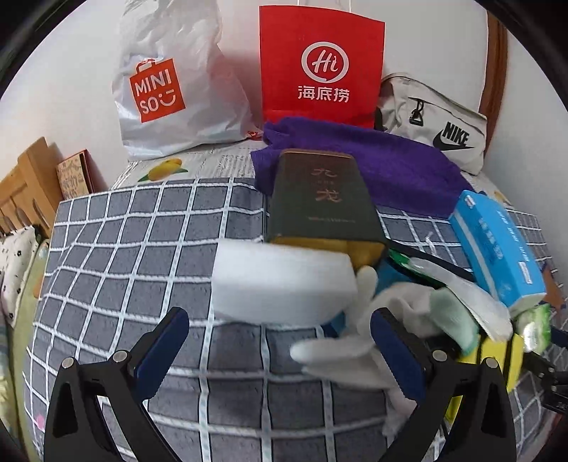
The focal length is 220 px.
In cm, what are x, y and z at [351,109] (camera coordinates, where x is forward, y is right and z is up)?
(34.4, 13.8, 26.5)

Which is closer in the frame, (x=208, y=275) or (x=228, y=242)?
(x=228, y=242)

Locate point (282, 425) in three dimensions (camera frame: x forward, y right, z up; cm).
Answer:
(9.9, 0.1, -10.7)

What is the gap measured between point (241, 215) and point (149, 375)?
6.90 inches

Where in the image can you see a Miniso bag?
(166, 82)

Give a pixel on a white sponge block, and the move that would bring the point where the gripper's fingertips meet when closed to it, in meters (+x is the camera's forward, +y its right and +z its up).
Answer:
(280, 280), offset (-0.019, 0.000, 0.017)

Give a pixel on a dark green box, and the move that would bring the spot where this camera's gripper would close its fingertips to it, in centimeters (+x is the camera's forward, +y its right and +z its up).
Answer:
[319, 195], offset (1.9, 2.8, 7.1)

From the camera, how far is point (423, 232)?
0.22 meters

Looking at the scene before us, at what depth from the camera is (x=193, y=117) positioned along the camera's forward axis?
0.28 meters

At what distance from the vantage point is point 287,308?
0.12m

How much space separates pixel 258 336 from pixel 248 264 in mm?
57

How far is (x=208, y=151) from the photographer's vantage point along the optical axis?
1.106ft

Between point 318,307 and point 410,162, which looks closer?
point 318,307

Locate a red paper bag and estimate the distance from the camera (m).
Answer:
(319,64), 0.279 m

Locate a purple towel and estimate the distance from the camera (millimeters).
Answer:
[373, 160], 322 millimeters

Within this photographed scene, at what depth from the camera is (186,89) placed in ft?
0.77

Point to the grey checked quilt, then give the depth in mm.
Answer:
(141,248), 190 mm

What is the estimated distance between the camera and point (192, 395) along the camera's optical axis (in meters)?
0.11

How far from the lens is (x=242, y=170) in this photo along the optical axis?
29.3cm

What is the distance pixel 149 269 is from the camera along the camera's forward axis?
6.97 inches

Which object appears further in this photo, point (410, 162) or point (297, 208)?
point (410, 162)

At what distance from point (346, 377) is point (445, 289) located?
3.58 inches
